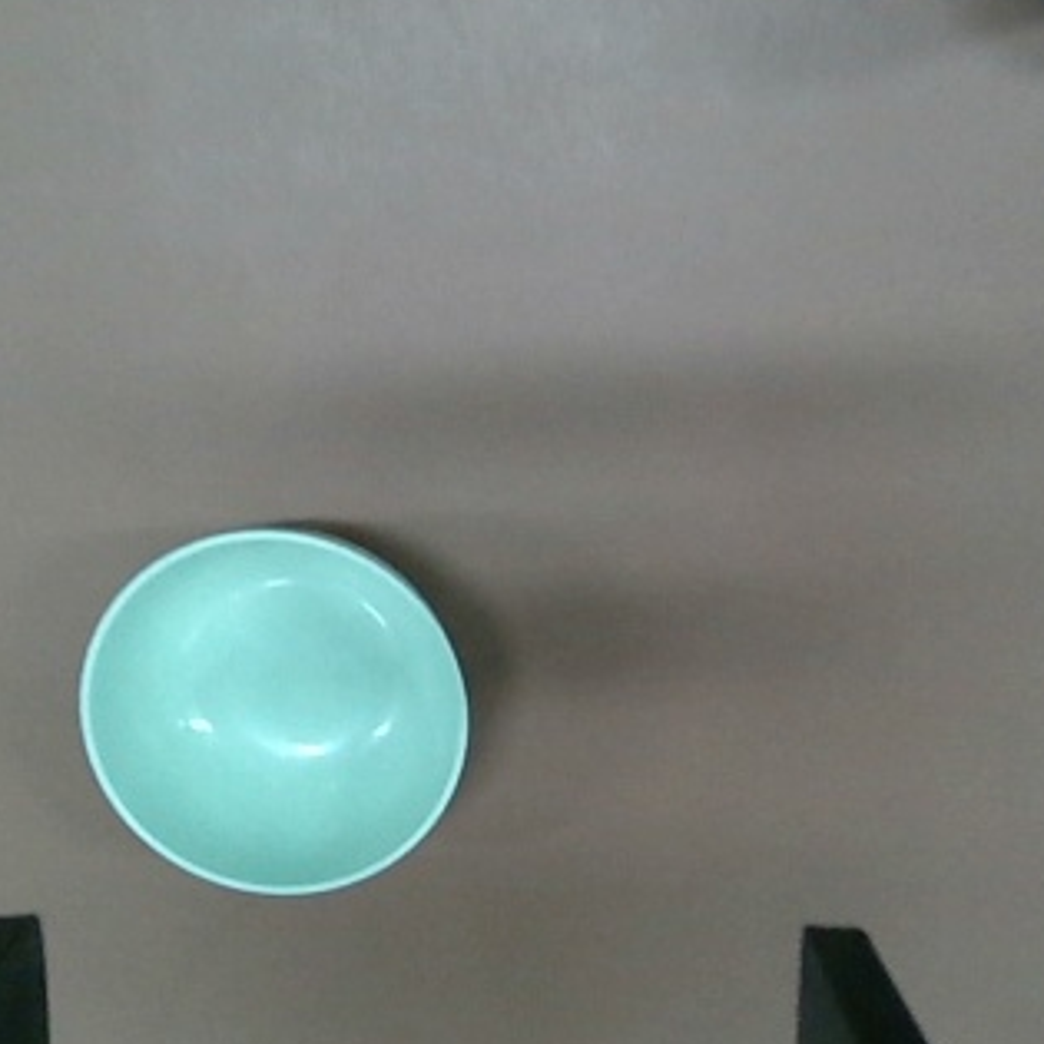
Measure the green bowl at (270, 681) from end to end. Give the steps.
Actual span ≈ 13.5 cm
Endpoints: (84, 712), (465, 712)
Apparent span = 465 − 84 = 381 px
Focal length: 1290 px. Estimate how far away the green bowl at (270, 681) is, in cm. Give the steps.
Depth = focal length × actual span / apparent span = 1290 × 13.5 / 381 = 45.7 cm
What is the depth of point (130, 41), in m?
0.446
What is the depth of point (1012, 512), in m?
0.476
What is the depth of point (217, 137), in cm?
45.3
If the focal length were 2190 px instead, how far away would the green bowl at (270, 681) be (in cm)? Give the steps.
Depth = focal length × actual span / apparent span = 2190 × 13.5 / 381 = 77.6 cm
